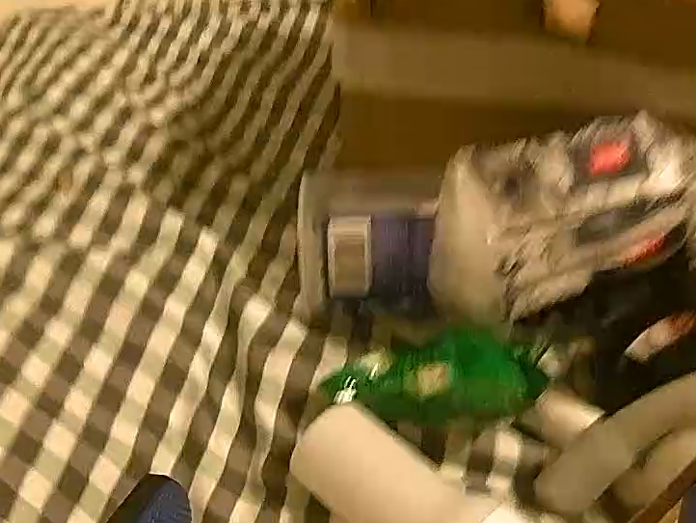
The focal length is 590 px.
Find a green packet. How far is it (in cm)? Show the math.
Position in the image: (464, 373)
Edge pixels: (318, 385), (541, 369)
Size in the image = √((541 − 318)² + (385 − 369)²) = 224 px
Actual size ≈ 8.1 cm
Depth = focal length × actual size / size in the image = 590 × 8.1 / 224 = 21.3 cm
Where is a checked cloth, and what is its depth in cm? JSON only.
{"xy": [72, 308], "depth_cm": 19.5}
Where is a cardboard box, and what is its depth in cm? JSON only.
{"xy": [683, 15], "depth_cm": 19.9}
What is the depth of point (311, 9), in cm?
46.5
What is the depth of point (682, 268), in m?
0.231
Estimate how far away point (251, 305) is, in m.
0.236
